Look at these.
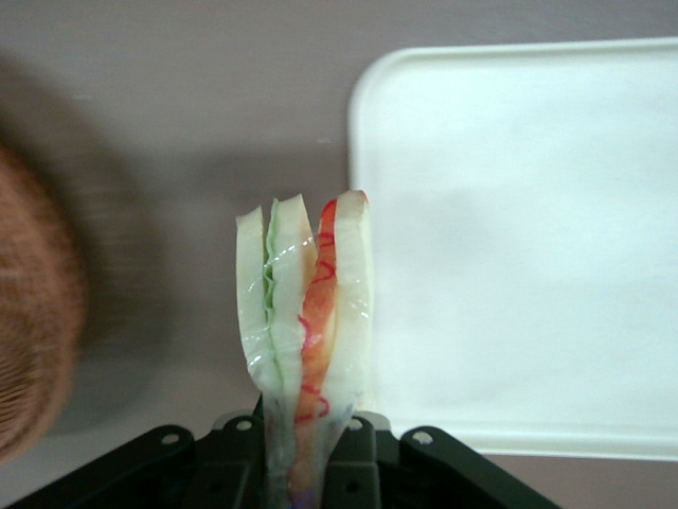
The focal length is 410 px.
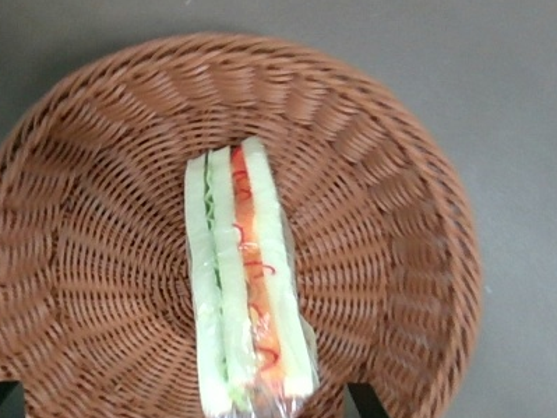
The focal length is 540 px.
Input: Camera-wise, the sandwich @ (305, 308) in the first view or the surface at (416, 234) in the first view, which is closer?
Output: sandwich @ (305, 308) in the first view
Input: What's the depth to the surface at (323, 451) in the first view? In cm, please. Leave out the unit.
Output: 10.6
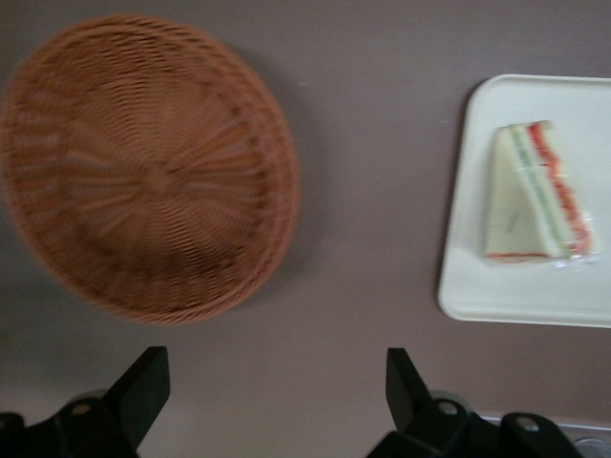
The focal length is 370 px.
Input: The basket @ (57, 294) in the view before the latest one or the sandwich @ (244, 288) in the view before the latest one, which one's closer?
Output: sandwich
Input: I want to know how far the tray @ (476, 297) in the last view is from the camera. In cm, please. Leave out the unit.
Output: 42.9
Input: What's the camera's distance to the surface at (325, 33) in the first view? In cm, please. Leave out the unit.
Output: 22.6
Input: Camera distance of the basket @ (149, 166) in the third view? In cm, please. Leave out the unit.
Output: 38.6
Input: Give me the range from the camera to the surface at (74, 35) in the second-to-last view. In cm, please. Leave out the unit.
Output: 32.3
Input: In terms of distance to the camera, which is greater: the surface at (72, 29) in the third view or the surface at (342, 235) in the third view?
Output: surface at (342, 235) in the third view
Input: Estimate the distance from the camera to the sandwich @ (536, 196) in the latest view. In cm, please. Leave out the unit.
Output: 35.5
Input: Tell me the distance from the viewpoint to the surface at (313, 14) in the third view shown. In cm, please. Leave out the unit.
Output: 35.3
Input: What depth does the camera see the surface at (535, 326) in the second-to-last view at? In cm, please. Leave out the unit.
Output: 38.0
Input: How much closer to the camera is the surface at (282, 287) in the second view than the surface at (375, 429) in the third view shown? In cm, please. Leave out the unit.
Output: 23.5
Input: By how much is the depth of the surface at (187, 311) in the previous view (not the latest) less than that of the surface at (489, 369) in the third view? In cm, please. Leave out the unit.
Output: 11.6
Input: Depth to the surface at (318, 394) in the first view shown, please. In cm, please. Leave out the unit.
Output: 11.0
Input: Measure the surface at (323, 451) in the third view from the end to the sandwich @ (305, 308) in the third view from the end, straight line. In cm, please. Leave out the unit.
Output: 3.8
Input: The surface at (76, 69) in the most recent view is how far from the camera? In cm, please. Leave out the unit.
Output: 34.1
